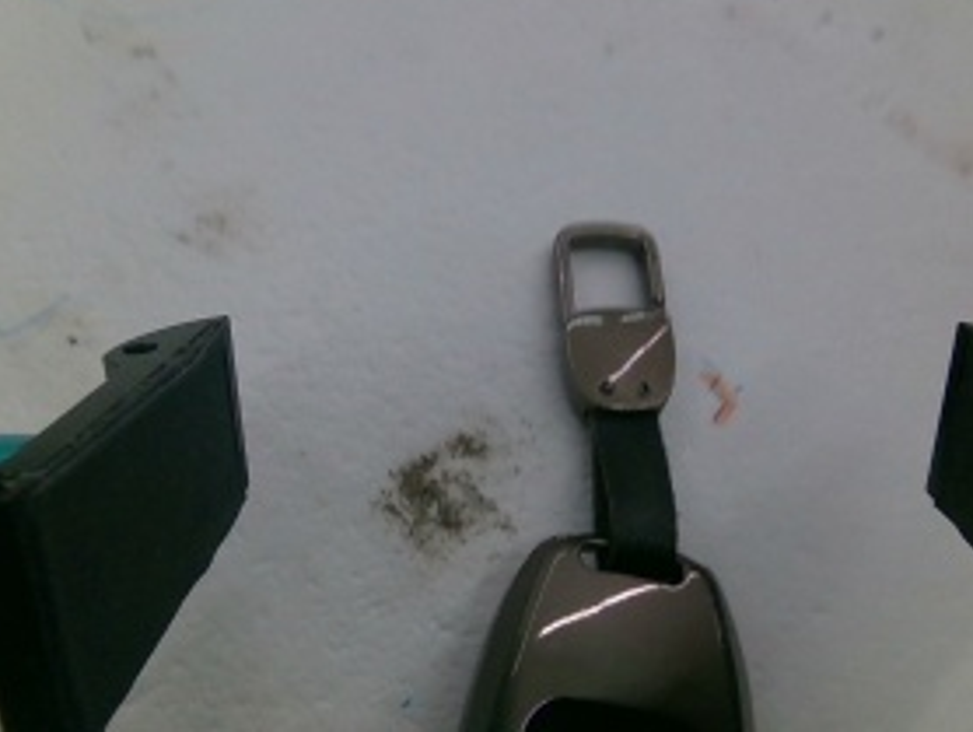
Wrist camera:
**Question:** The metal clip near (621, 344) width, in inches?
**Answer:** Approx. 0.8 in.

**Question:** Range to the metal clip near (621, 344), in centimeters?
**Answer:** Approx. 14.4 cm.

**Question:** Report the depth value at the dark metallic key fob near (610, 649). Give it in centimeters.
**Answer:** Approx. 11.0 cm.

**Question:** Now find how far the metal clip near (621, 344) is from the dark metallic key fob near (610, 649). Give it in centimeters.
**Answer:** Approx. 5.5 cm.

